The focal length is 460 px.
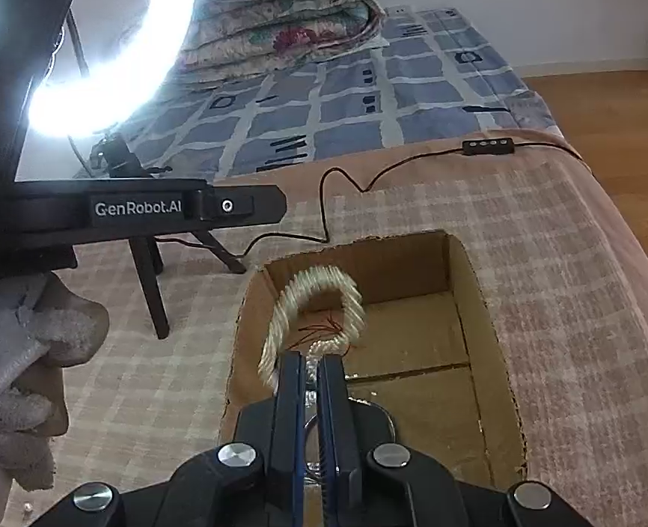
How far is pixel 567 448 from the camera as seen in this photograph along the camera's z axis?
10.27 inches

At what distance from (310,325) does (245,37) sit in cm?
96.9

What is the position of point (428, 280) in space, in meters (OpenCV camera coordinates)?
(0.089, 0.015, 0.385)

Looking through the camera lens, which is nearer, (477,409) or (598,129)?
(477,409)

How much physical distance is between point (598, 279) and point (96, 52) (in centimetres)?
47.0

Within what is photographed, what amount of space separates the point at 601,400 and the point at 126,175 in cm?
44.2

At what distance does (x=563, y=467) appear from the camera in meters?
0.252

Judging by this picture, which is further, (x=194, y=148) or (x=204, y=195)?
(x=194, y=148)

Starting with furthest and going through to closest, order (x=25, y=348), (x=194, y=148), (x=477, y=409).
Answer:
(x=194, y=148), (x=477, y=409), (x=25, y=348)

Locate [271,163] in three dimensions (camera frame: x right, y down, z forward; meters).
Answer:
(-0.084, -0.159, 0.719)

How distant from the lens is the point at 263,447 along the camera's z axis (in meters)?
0.086

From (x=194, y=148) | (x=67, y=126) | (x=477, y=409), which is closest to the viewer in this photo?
(x=477, y=409)

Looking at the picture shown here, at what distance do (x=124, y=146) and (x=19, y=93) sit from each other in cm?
30.5

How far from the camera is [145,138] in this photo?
1002 mm

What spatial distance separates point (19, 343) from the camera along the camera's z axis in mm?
127

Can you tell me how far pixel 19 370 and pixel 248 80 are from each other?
113.7 centimetres

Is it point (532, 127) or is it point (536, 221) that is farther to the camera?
point (532, 127)

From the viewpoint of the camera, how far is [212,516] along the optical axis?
0.211 ft

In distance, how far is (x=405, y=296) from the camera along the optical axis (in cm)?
39.5

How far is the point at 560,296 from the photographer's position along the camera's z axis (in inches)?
13.97

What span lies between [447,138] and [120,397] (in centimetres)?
54.9

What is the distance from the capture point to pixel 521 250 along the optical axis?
41.1 cm

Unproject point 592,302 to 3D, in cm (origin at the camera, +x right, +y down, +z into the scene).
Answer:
(22.3, 3.4, 33.6)
